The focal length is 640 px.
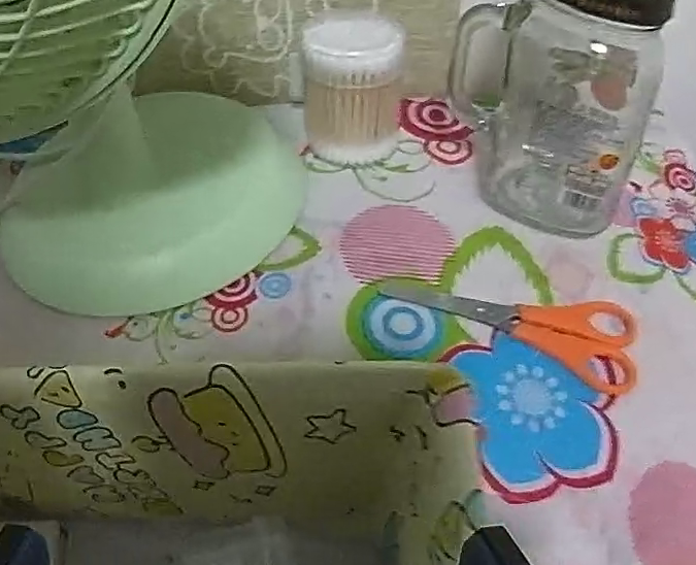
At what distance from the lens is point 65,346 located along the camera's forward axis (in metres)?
0.276

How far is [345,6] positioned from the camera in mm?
373

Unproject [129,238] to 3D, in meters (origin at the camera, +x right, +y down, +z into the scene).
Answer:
(-0.105, -0.023, 0.295)

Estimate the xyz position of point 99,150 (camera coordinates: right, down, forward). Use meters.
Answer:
(-0.120, -0.068, 0.293)

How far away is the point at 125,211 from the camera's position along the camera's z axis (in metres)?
0.303

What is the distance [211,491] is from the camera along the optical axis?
184mm

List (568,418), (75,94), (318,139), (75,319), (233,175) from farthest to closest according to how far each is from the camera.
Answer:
(318,139) → (233,175) → (75,319) → (568,418) → (75,94)

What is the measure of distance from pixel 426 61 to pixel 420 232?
0.469 ft

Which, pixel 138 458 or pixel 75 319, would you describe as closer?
pixel 138 458

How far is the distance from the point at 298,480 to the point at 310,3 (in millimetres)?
297

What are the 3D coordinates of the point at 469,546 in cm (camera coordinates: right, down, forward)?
(2.3, 4.7, 10.7)

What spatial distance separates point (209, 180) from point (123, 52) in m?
0.142

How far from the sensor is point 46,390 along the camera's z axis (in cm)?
15.1

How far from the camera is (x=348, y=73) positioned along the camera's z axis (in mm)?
316

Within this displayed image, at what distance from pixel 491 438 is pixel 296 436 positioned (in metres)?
0.112

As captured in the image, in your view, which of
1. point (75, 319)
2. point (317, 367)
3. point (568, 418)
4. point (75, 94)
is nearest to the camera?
point (317, 367)

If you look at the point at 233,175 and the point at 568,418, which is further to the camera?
the point at 233,175

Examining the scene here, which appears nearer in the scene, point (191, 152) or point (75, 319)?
point (75, 319)

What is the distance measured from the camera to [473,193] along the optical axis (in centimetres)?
34.9

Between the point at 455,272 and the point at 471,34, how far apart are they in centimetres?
11.9

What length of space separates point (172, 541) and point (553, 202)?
9.31 inches

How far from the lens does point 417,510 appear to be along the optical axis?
0.158 meters

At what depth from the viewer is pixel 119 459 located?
0.173m
